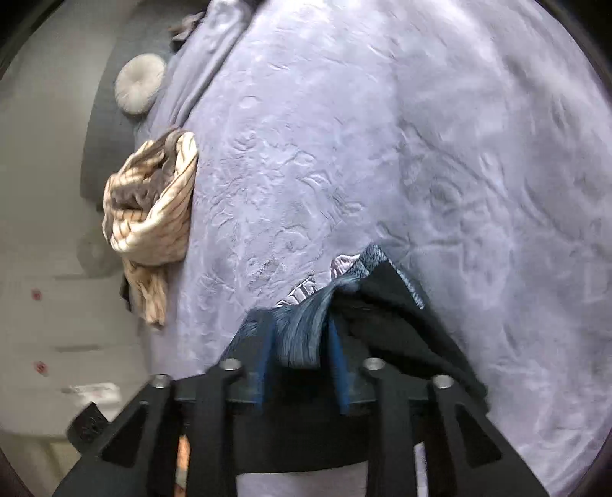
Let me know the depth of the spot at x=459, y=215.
Approximately 110 millimeters.
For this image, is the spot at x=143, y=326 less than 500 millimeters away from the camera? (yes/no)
No.
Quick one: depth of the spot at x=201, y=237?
Approximately 323 millimeters.
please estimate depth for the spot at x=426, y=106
Approximately 112 millimeters.
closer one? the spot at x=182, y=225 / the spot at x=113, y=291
The spot at x=182, y=225.
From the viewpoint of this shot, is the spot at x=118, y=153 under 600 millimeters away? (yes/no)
No.
